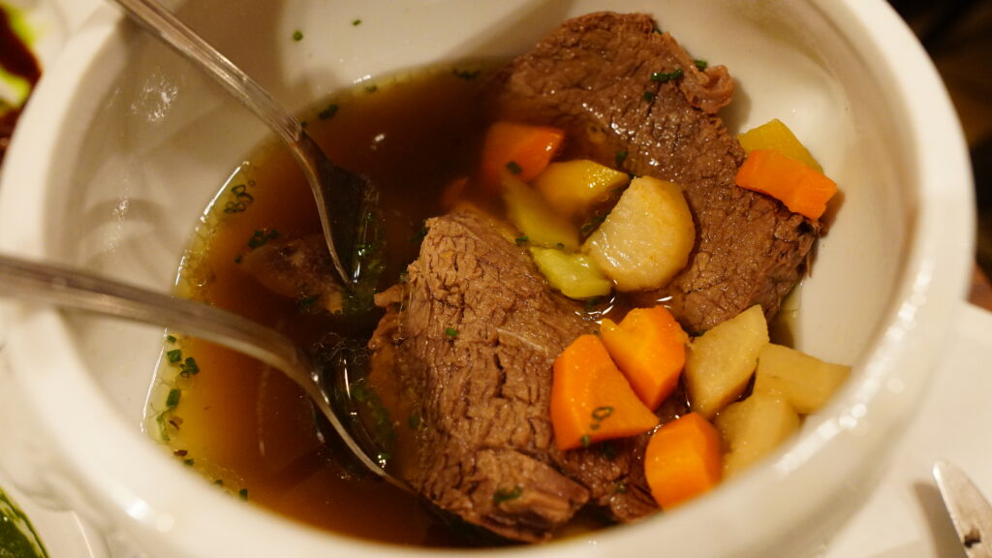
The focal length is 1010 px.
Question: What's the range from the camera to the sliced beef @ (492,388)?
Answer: about 23.5 cm

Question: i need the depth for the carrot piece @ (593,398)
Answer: about 22.5 cm

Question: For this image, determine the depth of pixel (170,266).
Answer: about 27.4 cm

